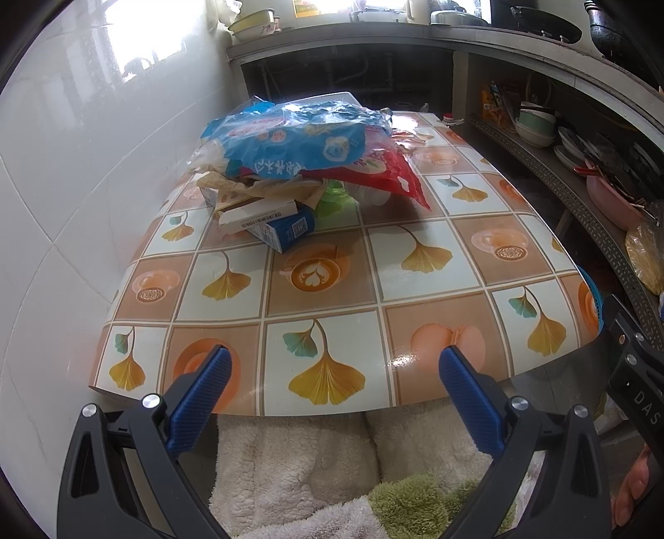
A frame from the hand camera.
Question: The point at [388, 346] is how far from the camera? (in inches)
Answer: Approximately 7.0 inches

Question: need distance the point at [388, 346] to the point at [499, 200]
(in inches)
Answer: Approximately 9.7 inches

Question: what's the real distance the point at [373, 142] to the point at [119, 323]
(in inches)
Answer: Approximately 13.4 inches

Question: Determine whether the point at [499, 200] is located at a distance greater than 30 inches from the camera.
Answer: No

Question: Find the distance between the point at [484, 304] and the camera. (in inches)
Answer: Approximately 7.2 inches

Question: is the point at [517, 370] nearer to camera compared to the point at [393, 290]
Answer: Yes

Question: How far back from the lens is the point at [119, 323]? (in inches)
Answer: Approximately 8.4 inches

